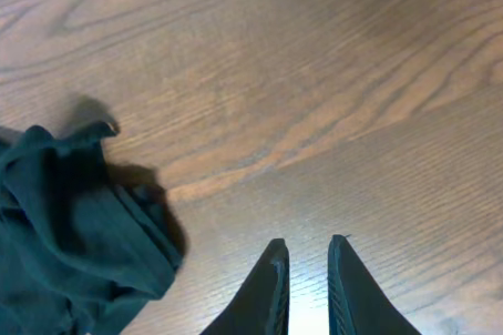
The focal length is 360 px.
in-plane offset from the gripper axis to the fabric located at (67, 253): left 213 mm / down 157 mm
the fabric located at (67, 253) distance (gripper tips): 315 mm
